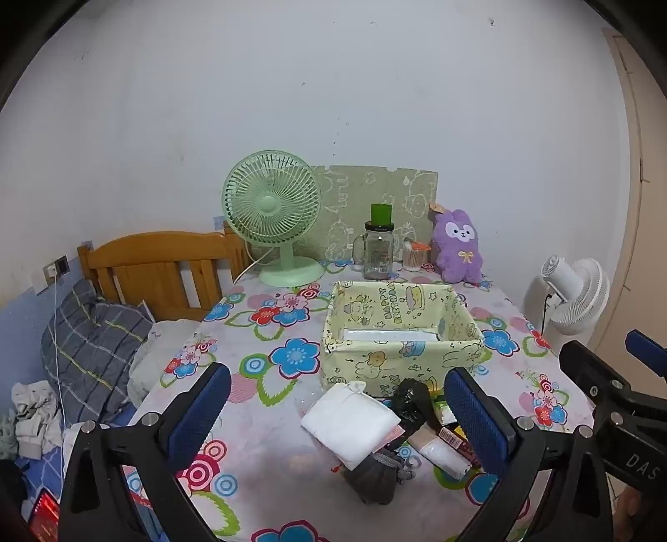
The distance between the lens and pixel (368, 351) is 27.7 cm.
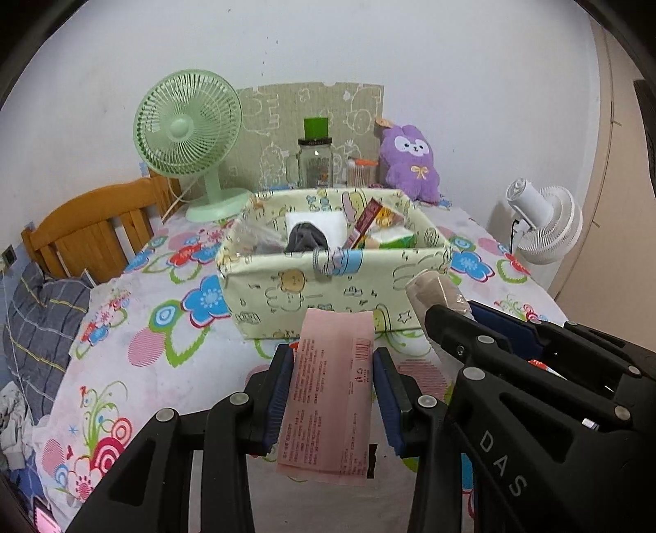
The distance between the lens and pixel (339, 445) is 9.1 cm.
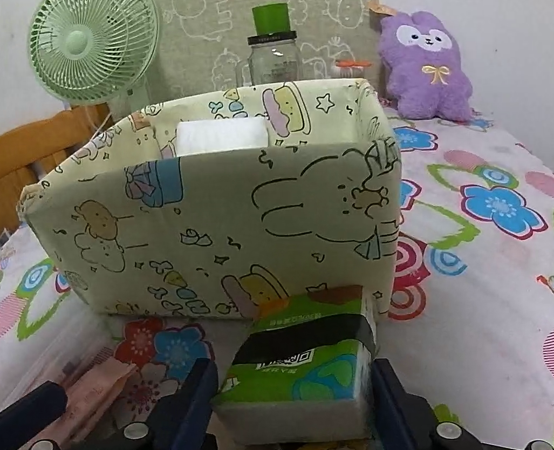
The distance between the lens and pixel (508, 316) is 14.9 cm.
